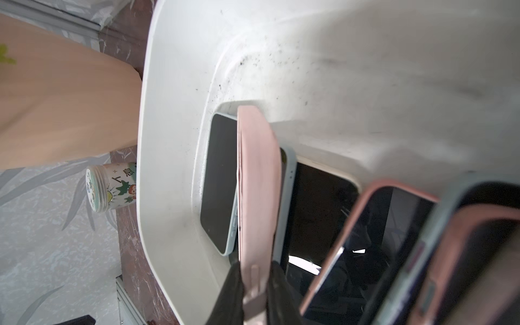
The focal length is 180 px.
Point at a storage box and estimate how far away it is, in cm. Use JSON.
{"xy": [174, 141], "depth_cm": 21.8}
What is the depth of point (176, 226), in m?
0.248
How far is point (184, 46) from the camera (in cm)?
17.1
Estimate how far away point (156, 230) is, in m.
0.232
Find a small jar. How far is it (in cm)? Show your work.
Location: (112, 188)
Opposite edges: (110, 164), (113, 209)
Size in the image = √((113 − 110)² + (209 − 164)²) = 45 px
Actual size ≈ 7.9 cm
Distance = focal length × actual size / size in the image = 180 × 7.9 / 45 = 31.6 cm
